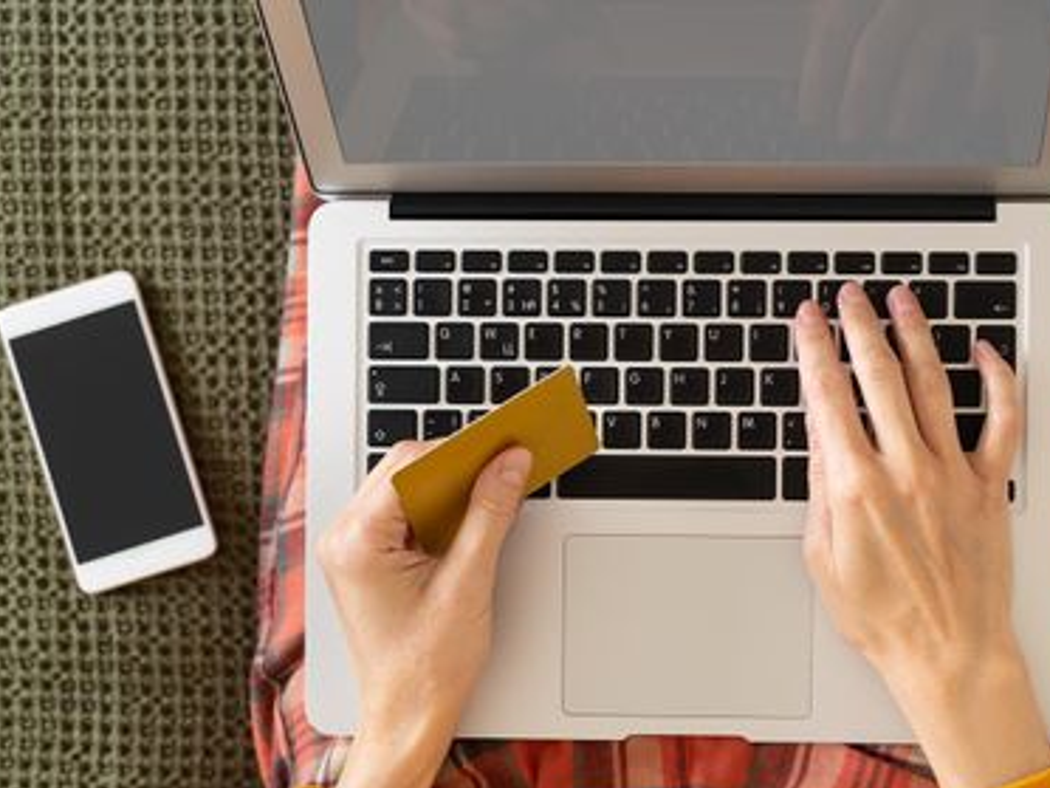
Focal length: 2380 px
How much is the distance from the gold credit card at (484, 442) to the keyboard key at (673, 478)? About 0.086 metres
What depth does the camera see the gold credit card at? About 0.943 metres
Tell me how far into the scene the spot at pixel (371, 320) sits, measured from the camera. About 0.991 metres
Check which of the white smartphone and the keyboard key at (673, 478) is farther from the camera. The white smartphone
